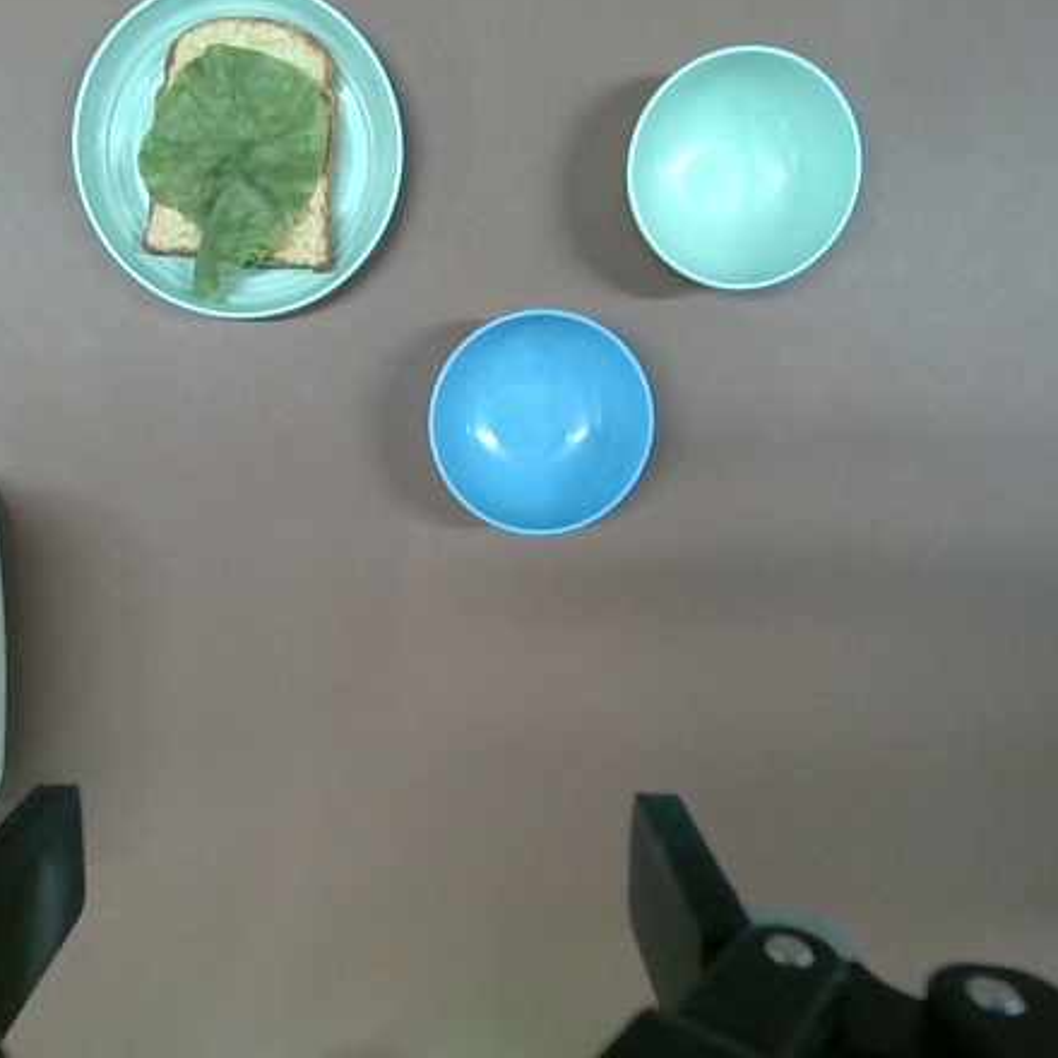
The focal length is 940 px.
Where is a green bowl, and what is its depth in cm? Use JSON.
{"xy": [749, 150], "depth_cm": 57.3}
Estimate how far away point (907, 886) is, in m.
0.671
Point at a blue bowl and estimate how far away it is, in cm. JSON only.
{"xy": [539, 402], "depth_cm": 60.0}
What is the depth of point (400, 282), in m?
0.603
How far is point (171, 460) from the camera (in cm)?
62.1
